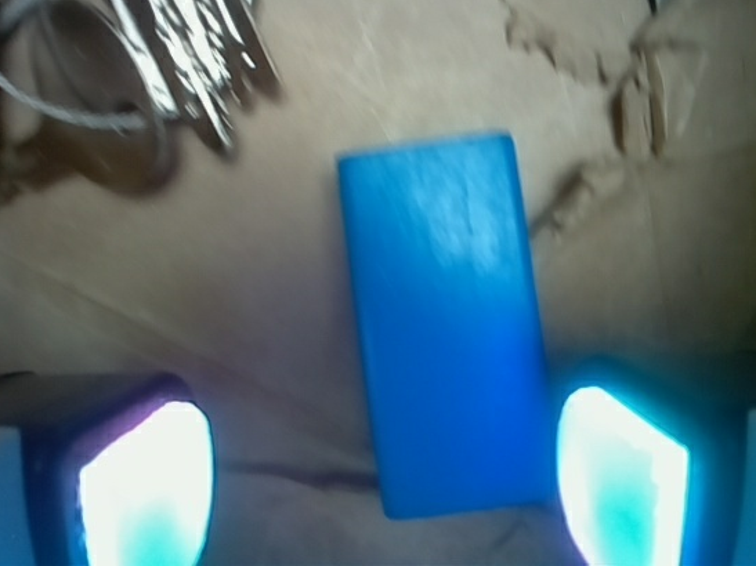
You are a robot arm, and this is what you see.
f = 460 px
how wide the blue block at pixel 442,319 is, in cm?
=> 3.0 cm
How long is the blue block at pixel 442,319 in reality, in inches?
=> 2.4 in
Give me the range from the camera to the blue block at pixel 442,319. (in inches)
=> 2.9 in
